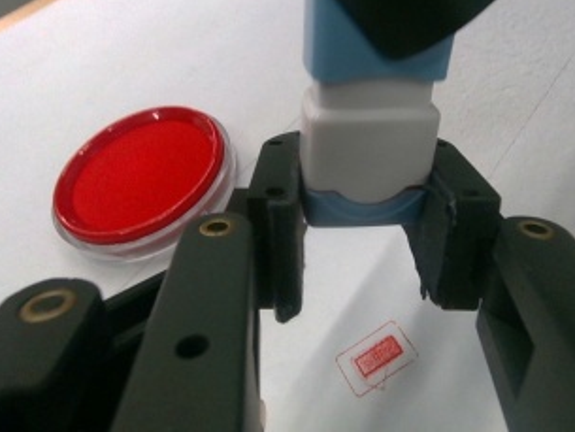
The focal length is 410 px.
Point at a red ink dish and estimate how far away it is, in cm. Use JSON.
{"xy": [147, 178], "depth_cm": 17.4}
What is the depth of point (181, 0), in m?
0.30
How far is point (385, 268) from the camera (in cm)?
14.2
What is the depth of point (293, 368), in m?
0.13
